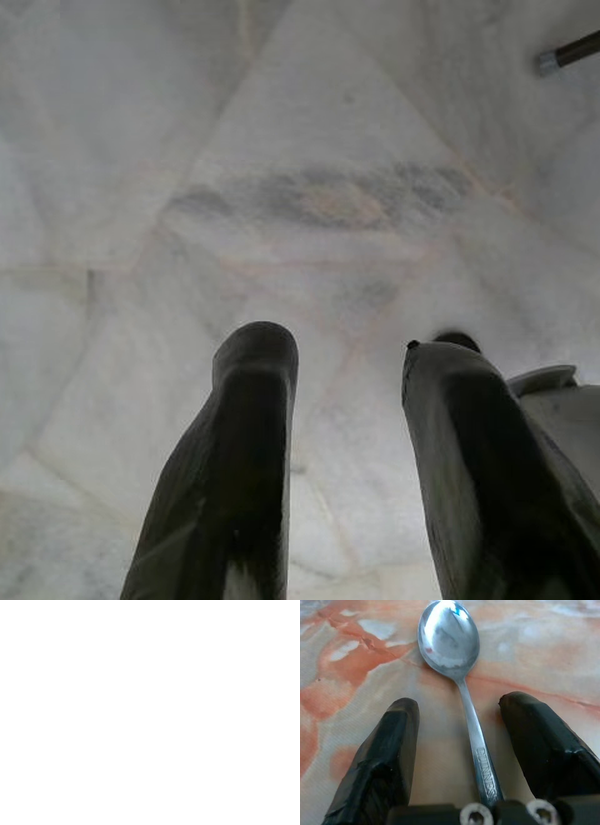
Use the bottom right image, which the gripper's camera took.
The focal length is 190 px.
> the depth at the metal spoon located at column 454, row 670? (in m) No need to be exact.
That's 0.12 m.
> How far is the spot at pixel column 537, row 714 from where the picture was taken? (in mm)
It's roughly 72 mm from the lens.
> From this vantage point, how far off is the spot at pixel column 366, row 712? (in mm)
Roughly 113 mm from the viewpoint.
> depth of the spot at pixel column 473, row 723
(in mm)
About 98 mm.
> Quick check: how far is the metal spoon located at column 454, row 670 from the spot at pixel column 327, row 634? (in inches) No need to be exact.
I get 5 in.
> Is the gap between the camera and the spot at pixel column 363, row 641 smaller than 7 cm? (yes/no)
no
